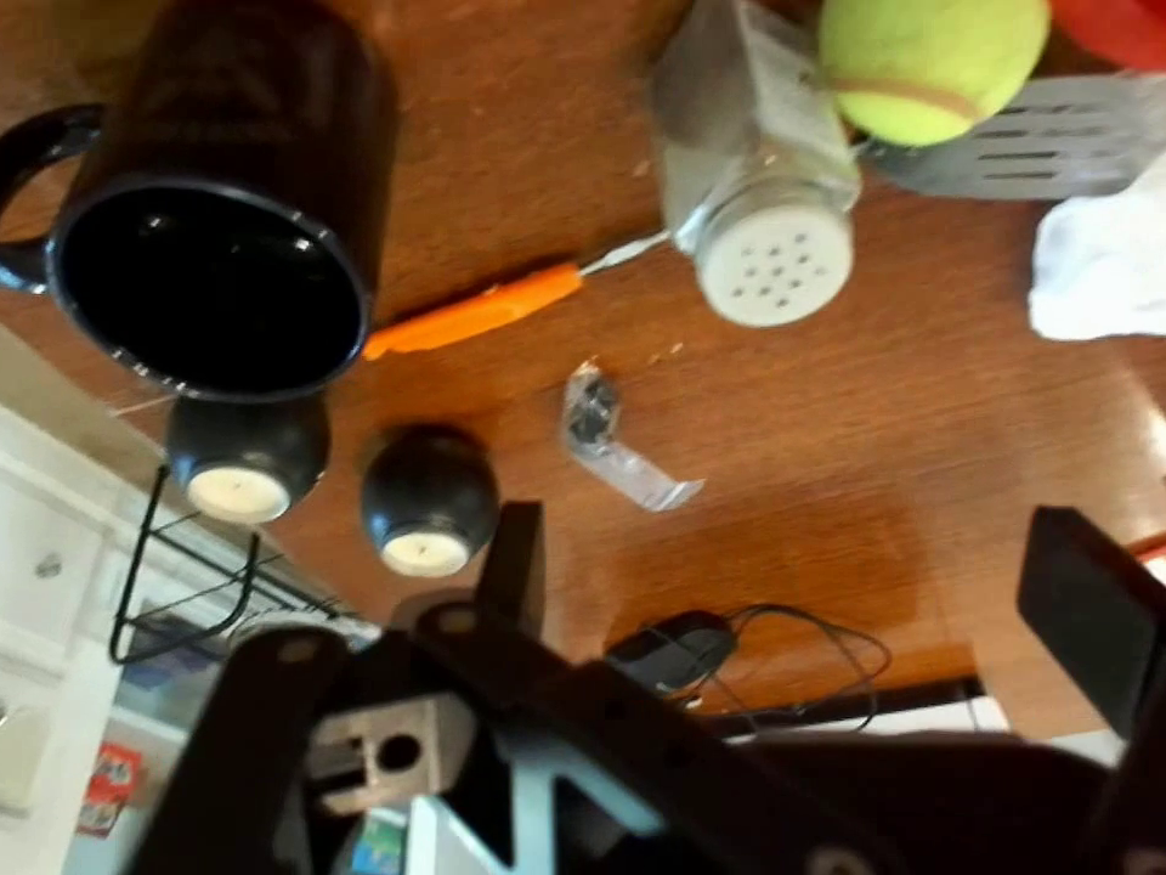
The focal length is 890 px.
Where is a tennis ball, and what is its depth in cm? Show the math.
Position in the image: (926, 58)
Opposite edges: (825, 72), (1029, 72)
Span in pixels = 1029 - 825 = 204 px
Real span ≈ 5.5 cm
Distance = focal length · real span / span in pixels = 890 · 5.5 / 204 = 24.0 cm
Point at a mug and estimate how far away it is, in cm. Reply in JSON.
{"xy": [202, 259], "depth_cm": 26.9}
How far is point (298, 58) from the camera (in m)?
0.249
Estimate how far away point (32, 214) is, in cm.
32.6
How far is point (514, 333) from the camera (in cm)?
39.4
